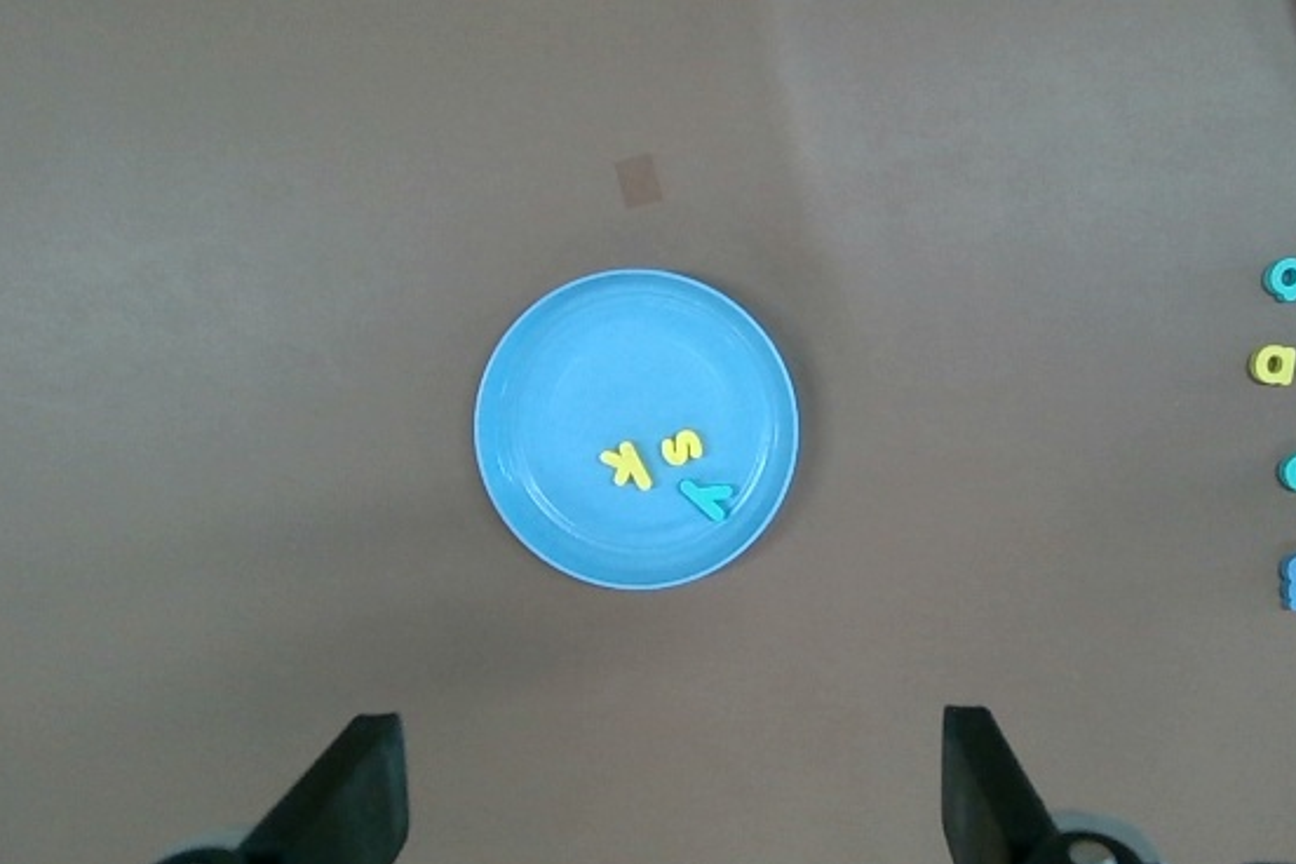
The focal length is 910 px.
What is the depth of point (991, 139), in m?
0.564
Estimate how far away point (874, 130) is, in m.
0.563
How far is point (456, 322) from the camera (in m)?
0.572
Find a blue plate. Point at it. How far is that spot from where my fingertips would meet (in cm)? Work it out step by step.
Where the fingertips would meet: at (678, 727), depth: about 16.4 cm
Blue plate: at (642, 360), depth: about 56.9 cm
Forward = object depth - fingertip depth = 56.9 - 16.4 = 40.5 cm
Right of the fingertips: about -4.8 cm
Down from the fingertips: about -7.7 cm
Total distance = sqrt(forward^2 + right^2 + down^2) = sqrt(40.5^2 + (-4.8)^2 + (-7.7)^2) = 41.5 cm
